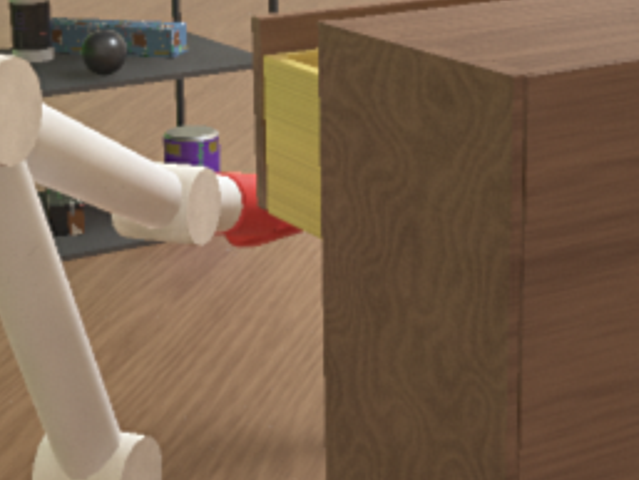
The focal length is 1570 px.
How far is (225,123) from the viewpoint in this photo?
8.608 feet

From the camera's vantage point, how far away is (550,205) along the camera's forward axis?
0.789 meters

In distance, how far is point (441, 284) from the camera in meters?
0.849

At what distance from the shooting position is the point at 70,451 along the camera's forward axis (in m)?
1.018

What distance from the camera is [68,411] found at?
0.996 m

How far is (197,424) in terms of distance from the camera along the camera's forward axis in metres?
1.474

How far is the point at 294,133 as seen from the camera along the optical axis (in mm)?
1010
